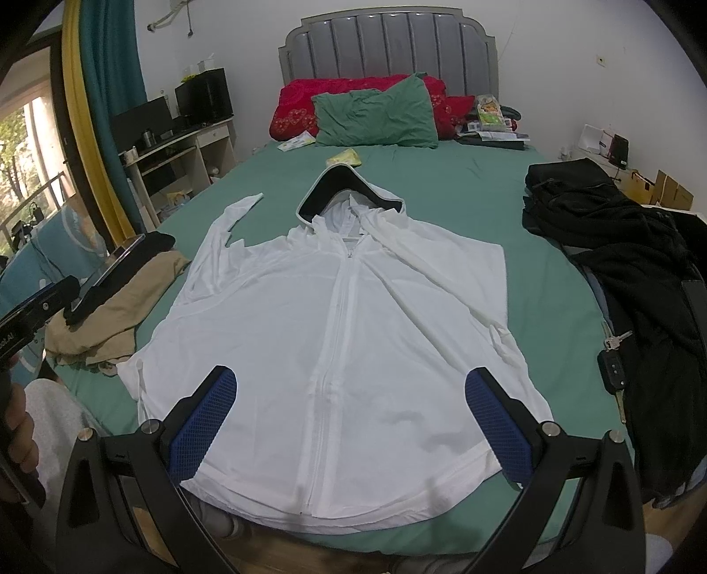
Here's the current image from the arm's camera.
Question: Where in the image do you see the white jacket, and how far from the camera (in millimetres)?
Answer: (336, 336), 335 mm

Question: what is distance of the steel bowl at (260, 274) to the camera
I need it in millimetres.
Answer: not visible

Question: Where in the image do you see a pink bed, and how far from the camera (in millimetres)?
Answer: not in view

